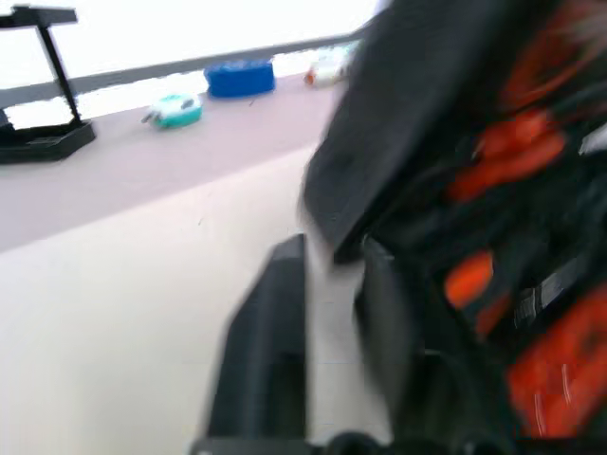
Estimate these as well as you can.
Prompt: I'd like to know how much farther the spot at (50, 45) is than the spot at (526, 366) from where the camera is. I need it in meters. Just the number.
Response: 0.280

Prompt: I'd like to know how much farther the spot at (552, 149) is than the spot at (274, 433) from where the camera is. I need it in meters. Just the number.
Response: 0.101

Prompt: I'd like to know how much farther the spot at (509, 330) is than the spot at (266, 271) from where the camera is. I need it in meters. Just the number.
Response: 0.049

Prompt: What distance is the spot at (291, 313) from the camera at in meters? Just the number.
Response: 0.070

Prompt: distance the spot at (509, 330) and the spot at (50, 45)
I need it in meters. Just the number.
Response: 0.498

